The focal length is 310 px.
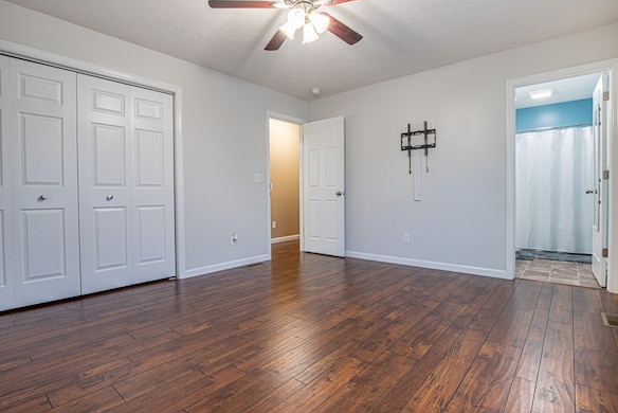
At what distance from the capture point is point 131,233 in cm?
319

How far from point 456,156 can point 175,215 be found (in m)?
3.34

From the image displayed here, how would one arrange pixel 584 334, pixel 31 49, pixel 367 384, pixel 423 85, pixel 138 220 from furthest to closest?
pixel 423 85 → pixel 138 220 → pixel 31 49 → pixel 584 334 → pixel 367 384

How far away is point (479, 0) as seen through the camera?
7.94 ft

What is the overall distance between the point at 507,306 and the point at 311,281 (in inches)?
70.5

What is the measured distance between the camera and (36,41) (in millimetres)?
2530

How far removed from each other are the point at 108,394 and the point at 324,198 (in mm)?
3640

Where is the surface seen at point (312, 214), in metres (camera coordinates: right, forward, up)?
(0.06, 4.96, -0.12)

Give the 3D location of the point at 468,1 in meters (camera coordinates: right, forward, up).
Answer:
(1.25, 2.43, 1.61)

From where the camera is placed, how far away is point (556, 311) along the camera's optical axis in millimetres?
2502

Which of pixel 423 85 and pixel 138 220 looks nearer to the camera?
pixel 138 220

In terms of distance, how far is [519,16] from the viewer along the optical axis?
265 cm

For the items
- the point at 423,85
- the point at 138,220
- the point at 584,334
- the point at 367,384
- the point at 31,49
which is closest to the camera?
the point at 367,384

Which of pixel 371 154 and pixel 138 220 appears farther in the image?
pixel 371 154

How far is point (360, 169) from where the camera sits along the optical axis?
14.9ft

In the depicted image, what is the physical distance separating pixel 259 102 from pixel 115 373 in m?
3.56

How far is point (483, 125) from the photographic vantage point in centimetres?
352

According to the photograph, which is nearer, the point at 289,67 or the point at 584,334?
the point at 584,334

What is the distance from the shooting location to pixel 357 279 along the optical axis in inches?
137

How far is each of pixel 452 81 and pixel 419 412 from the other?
354cm

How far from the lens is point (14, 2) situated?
2.39 metres

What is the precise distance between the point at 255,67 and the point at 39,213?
2.59 metres

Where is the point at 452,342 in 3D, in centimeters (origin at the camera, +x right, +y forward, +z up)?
(90, 200, -85)
